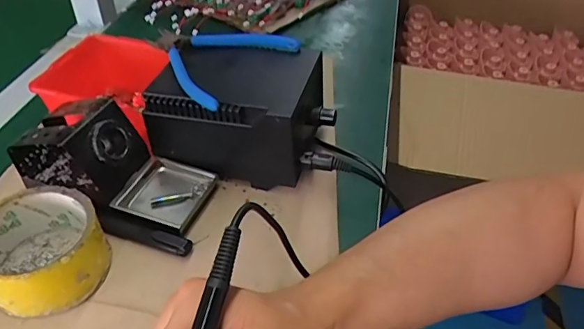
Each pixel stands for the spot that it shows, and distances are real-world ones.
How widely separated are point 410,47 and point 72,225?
85.3 centimetres

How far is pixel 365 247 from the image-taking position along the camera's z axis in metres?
0.331

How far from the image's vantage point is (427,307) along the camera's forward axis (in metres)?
0.327

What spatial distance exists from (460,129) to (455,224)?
61.2cm

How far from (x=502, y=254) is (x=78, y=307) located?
1.001 feet

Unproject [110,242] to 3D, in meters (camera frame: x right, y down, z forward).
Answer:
(-0.149, 0.064, 0.395)

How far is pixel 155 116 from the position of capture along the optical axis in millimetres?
420

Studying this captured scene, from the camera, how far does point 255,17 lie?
2.159ft

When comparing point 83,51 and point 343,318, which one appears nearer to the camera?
point 343,318

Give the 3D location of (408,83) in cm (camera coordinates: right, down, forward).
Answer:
(19.6, -13.5, 81.2)

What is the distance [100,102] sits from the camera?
1.362 feet

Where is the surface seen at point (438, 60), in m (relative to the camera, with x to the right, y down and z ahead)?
(0.310, -0.221, 1.027)

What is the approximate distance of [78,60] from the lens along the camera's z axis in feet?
1.636

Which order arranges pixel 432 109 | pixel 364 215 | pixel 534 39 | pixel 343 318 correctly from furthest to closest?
pixel 534 39
pixel 432 109
pixel 364 215
pixel 343 318

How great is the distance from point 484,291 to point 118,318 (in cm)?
26.4

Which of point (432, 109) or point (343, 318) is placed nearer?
point (343, 318)

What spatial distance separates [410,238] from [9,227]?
30.3 centimetres

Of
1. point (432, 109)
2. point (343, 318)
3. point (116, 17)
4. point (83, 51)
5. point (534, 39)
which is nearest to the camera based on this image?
point (343, 318)

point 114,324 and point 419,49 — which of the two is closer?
point 114,324

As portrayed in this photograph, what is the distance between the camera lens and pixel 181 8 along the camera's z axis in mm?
703

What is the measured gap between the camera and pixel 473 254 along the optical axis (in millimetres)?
335

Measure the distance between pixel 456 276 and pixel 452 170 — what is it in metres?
0.728

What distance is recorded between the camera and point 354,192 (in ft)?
1.435
